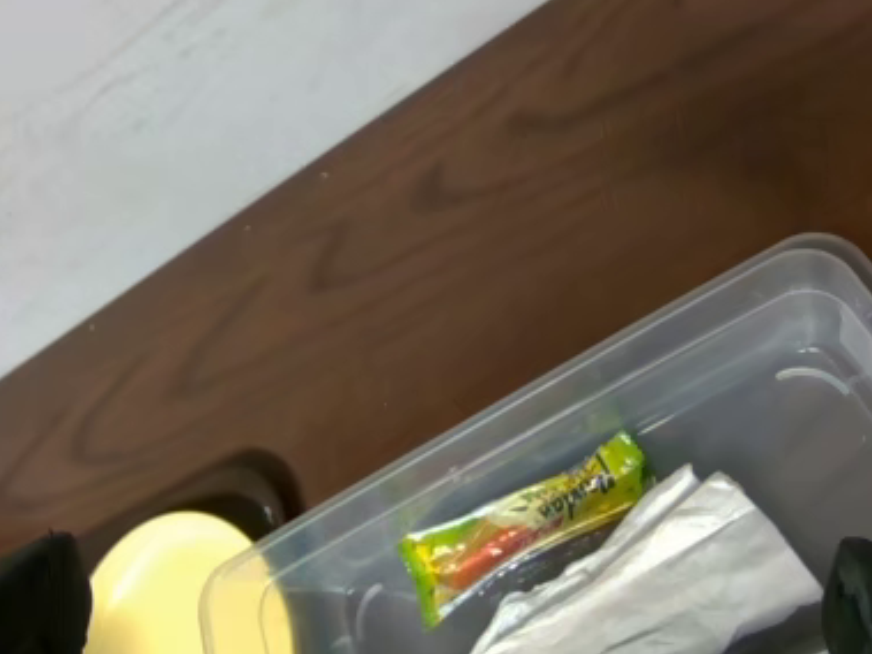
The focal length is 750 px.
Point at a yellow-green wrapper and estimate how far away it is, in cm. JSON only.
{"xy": [456, 551], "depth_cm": 36.3}
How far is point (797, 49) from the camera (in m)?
0.399
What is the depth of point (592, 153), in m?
0.439
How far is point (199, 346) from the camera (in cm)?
54.1
